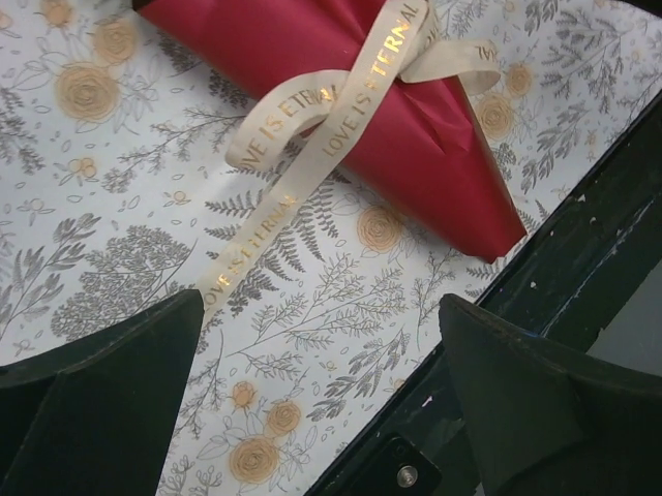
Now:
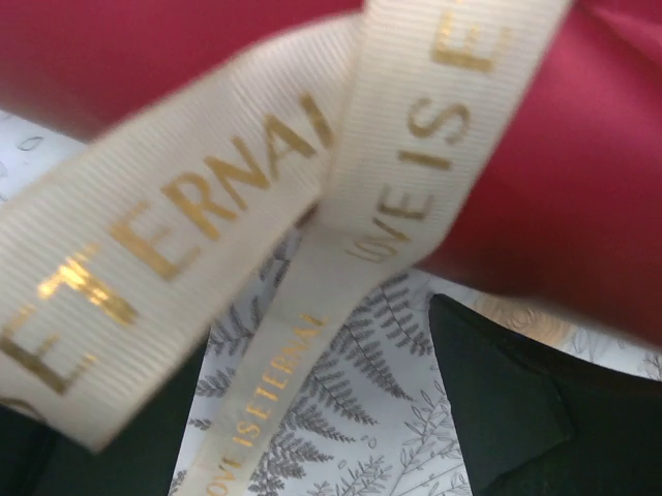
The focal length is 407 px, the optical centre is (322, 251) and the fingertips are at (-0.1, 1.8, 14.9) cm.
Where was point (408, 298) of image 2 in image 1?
[331, 206]
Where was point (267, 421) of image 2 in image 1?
[249, 259]
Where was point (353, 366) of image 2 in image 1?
[299, 236]
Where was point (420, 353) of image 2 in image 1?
[332, 236]
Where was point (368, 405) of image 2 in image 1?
[303, 260]
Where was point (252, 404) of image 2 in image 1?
[244, 248]
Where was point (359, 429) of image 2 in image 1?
[295, 274]
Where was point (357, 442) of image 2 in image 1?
[293, 282]
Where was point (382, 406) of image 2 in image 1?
[309, 262]
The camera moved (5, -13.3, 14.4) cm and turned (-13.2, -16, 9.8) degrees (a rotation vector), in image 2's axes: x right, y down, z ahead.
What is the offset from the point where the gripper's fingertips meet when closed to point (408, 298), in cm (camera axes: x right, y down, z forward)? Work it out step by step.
In image 1: (331, 206)
Lens distortion: small
Without the rotation = (331, 206) rotated by (13.2, 16, -9.8) degrees = (435, 91)
Shift in y = 91 - 298 = -207 px
Pixels from centre = 91 - 251 = -160 px
Depth = (focal length * move down - pixels from centre * move ahead) / shift = (407 * (-13.3) - (-160) * 14.4) / (-207) = (-5413.1 - (-2304)) / (-207) = -3109.1 / (-207) = 15.0 cm
Right of the camera = (x - centre x) * depth / focal length = (408 - 322) * 15.0 / 407 = 3.2 cm
Down from the camera = (y - centre y) * depth / focal length = (298 - 251) * 15.0 / 407 = 1.7 cm
Offset = (right, down, depth) - fingertips = (3.2, 1.7, 15.0) - (-0.1, 1.8, 14.9) = (3.3, -0.1, 0.1) cm
Is that point where the fingertips would close? maybe
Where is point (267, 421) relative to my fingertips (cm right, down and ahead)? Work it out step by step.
In image 1: (249, 259)
Lens distortion: small
Without the rotation = (249, 259) rotated by (13.2, 16, -9.8) degrees = (357, 167)
Shift in y = 167 - 421 = -254 px
Pixels from centre = 167 - 251 = -84 px
Depth = (focal length * move down - pixels from centre * move ahead) / shift = (407 * (-13.3) - (-84) * 14.4) / (-254) = (-5413.1 - (-1209.6)) / (-254) = -4203.5 / (-254) = 16.5 cm
Right of the camera = (x - centre x) * depth / focal length = (267 - 322) * 16.5 / 407 = -2.2 cm
Down from the camera = (y - centre y) * depth / focal length = (421 - 251) * 16.5 / 407 = 6.9 cm
Offset = (right, down, depth) - fingertips = (-2.2, 6.9, 16.5) - (-0.1, 1.8, 14.9) = (-2.1, 5.1, 1.6) cm
Is that point where the fingertips would close? no
